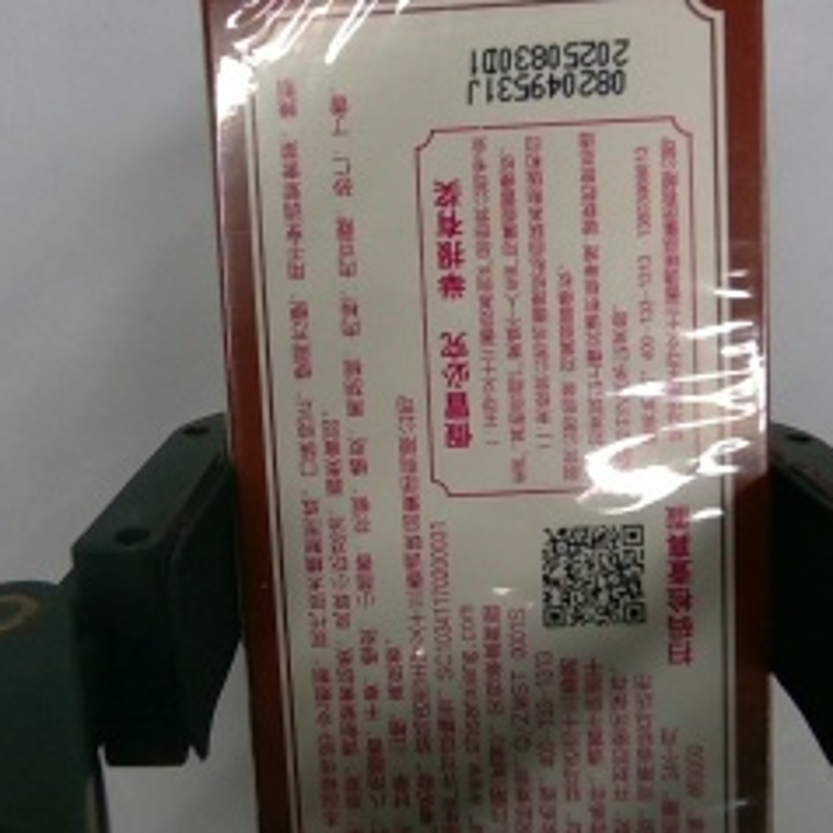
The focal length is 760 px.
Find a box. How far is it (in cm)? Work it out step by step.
Position in the image: (491, 155)
Edges: (232, 420), (764, 420)
Size in pixels = 764 − 232 = 532 px
Physical size ≈ 5.1 cm
Depth = focal length × physical size ÷ size in pixels = 760 × 5.1 ÷ 532 = 7.3 cm
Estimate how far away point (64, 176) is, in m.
0.12
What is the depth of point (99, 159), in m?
0.12
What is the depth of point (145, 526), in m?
0.07
